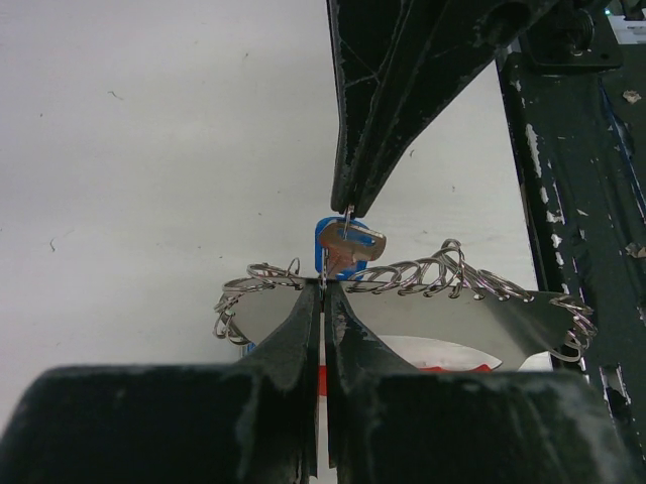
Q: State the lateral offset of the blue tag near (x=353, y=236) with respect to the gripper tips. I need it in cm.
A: Right 1.1cm
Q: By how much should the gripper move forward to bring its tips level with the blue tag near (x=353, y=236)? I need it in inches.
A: 0.4in
